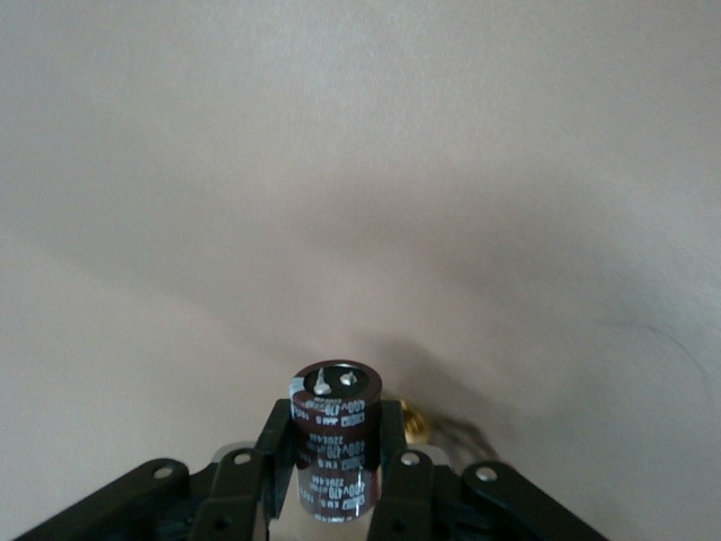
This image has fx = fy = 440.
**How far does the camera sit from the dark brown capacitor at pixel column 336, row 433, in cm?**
13.3cm

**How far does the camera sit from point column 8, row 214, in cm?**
23.0cm

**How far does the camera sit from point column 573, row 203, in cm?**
18.4cm

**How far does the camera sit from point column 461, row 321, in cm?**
20.4cm

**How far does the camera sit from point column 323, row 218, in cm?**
20.2cm

